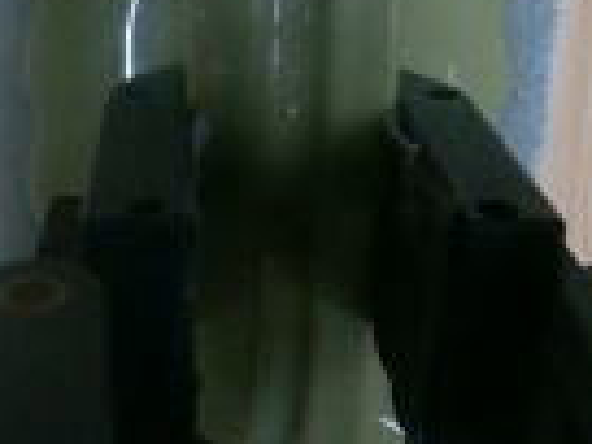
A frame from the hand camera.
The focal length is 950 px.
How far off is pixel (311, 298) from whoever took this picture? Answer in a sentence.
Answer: The camera is separated from pixel (311, 298) by 9.9 centimeters.
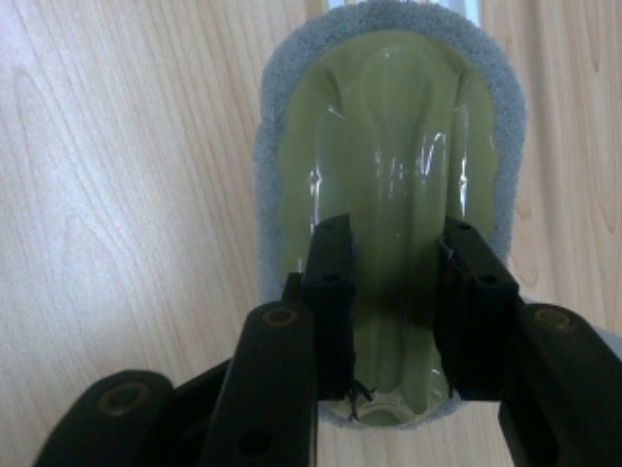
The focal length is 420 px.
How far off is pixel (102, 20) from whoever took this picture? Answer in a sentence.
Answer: The camera is separated from pixel (102, 20) by 17.6 centimeters.
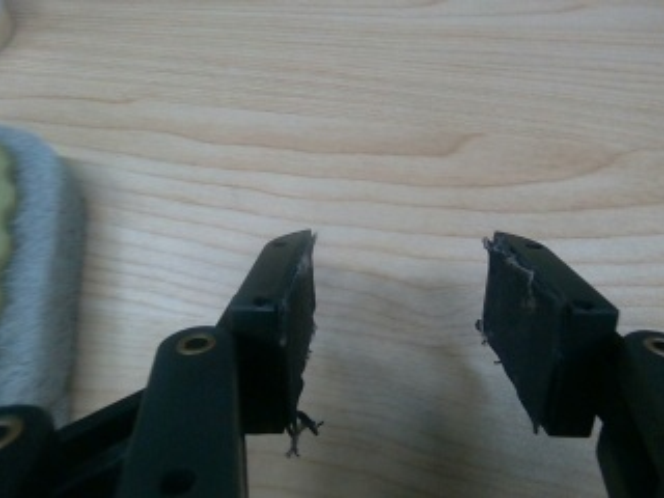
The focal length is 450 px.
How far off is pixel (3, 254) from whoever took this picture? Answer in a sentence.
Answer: The camera is separated from pixel (3, 254) by 13.0 centimeters.
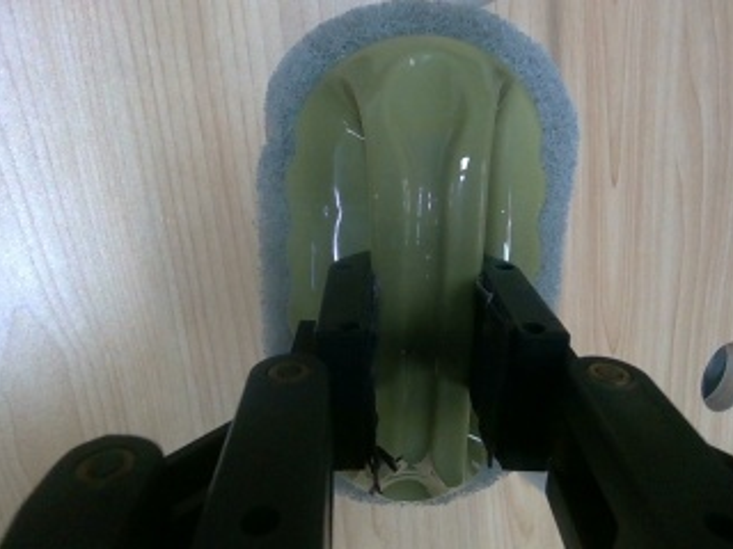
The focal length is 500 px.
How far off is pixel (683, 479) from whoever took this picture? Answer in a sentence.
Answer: The camera is separated from pixel (683, 479) by 5.3 centimeters.
